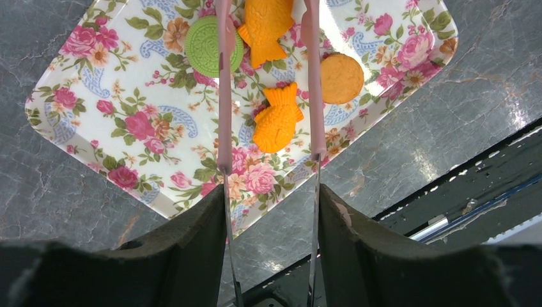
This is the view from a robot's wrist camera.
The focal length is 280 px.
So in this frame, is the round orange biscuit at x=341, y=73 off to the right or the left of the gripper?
right

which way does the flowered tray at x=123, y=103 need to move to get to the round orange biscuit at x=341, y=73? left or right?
right

